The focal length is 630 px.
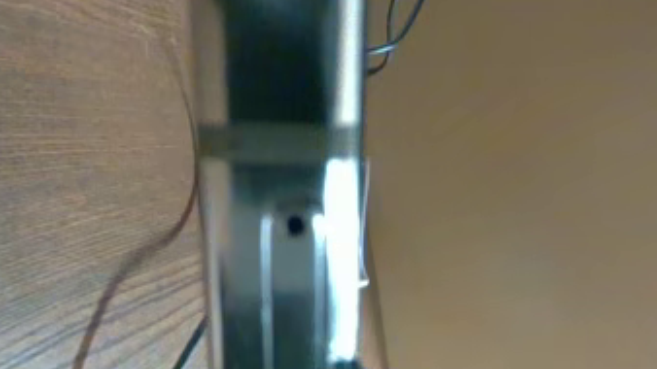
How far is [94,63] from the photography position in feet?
1.014

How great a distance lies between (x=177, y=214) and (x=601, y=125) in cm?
68.4

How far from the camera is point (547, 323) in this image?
925 millimetres

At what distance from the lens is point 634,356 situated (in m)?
0.900

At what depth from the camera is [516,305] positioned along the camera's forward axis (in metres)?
0.934

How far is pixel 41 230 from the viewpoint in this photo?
25.6 centimetres

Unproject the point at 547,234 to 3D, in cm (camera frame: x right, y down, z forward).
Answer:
(31.1, 7.1, 90.8)

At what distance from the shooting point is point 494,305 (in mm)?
943

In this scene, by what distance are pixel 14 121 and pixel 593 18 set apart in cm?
80.3

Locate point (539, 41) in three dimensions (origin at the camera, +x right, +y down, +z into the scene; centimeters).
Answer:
(29.1, -19.7, 88.2)

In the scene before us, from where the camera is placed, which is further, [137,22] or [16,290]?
[137,22]

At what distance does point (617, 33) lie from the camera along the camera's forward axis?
0.854 m

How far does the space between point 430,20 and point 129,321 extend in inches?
28.64

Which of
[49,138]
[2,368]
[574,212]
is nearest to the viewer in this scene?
[2,368]

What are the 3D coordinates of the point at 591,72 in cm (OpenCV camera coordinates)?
(35.6, -15.1, 86.7)

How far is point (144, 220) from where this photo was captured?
338 millimetres

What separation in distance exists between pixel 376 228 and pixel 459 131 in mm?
194

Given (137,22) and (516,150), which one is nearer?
(137,22)

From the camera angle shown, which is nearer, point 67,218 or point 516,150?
point 67,218

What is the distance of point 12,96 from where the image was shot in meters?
0.249

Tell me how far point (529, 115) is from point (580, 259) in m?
0.215

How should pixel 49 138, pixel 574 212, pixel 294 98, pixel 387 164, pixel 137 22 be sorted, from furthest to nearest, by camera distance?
pixel 387 164 → pixel 574 212 → pixel 137 22 → pixel 49 138 → pixel 294 98

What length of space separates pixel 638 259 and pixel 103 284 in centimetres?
79.4
